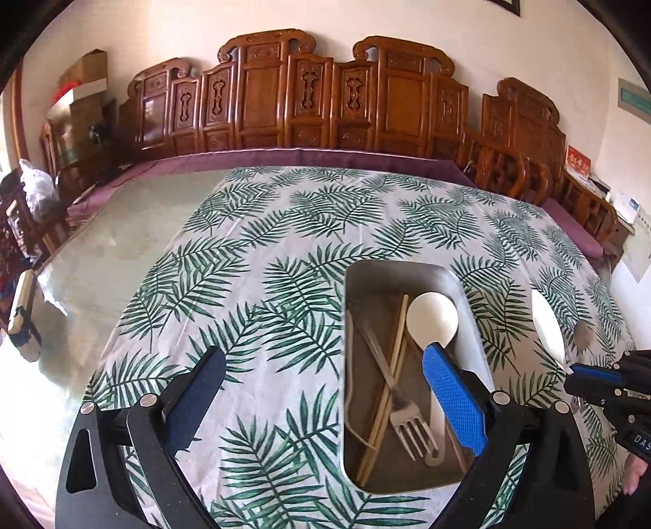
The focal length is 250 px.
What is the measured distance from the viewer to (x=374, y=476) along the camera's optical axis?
14.7 cm

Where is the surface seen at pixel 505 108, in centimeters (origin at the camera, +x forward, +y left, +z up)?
(85.9, -98.5, 92.5)

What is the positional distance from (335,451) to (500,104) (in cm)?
158.8

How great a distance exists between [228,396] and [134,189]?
0.682 m

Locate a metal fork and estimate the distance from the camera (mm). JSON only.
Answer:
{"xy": [403, 411], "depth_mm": 188}

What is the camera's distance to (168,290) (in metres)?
0.281

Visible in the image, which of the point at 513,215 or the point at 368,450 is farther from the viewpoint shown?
the point at 513,215

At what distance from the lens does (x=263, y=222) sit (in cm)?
39.2

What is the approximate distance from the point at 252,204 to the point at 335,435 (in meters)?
0.400

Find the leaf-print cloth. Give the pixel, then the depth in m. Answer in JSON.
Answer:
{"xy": [285, 252], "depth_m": 0.338}

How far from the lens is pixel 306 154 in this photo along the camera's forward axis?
39.28 inches

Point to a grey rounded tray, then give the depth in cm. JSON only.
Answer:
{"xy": [468, 318], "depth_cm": 20.5}

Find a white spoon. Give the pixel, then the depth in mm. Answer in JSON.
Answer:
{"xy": [433, 318], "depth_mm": 237}

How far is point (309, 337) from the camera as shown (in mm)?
245

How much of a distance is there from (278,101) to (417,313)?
121.6 cm

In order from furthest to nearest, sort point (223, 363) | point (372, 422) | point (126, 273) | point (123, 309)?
point (126, 273)
point (123, 309)
point (372, 422)
point (223, 363)

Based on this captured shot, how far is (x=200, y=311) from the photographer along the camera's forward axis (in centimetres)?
26.0

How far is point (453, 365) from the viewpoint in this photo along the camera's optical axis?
0.295ft

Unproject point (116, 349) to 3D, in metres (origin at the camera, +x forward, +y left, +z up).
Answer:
(0.208, 0.245, -0.085)

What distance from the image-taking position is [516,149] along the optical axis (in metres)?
0.962

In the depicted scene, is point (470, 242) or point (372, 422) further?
point (470, 242)
